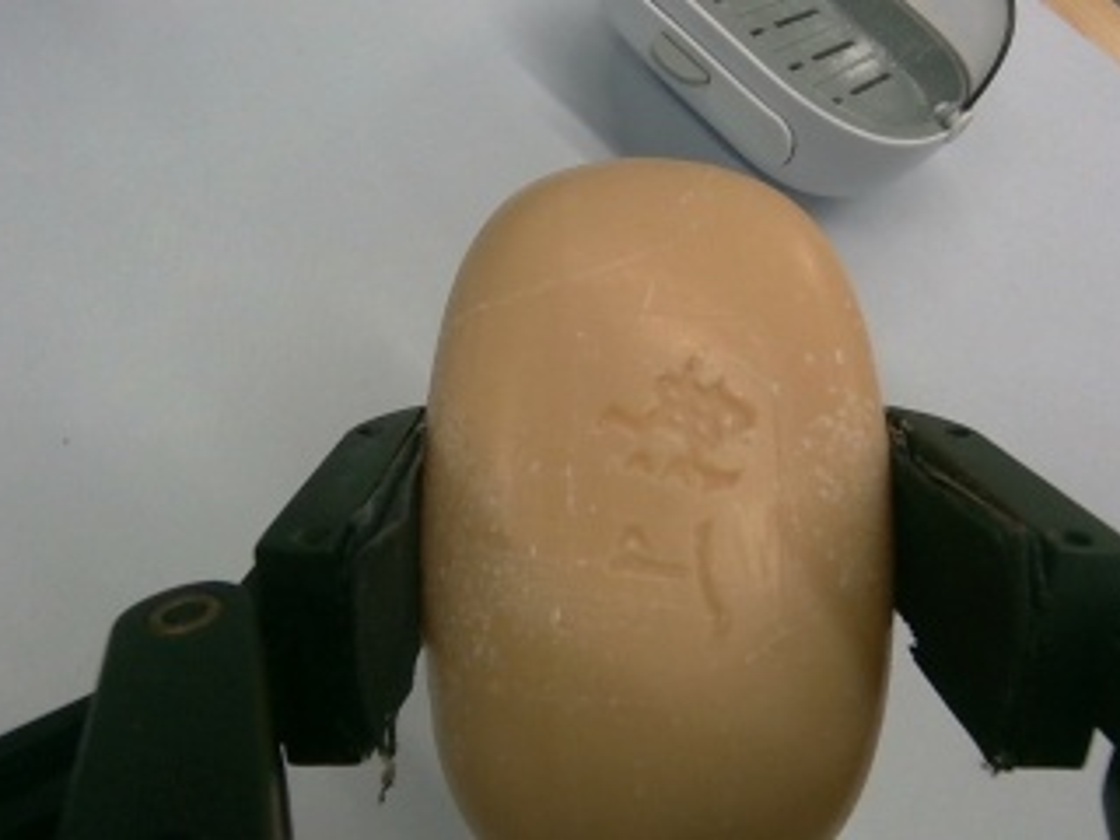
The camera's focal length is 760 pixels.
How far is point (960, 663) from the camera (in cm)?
7.8
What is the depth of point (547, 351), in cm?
8.2
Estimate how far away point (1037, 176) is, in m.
0.27
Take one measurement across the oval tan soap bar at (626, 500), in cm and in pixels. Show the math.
True span ≈ 5.2 cm
Edges: (425, 500), (887, 500)
Span in pixels = 887 - 425 = 462 px
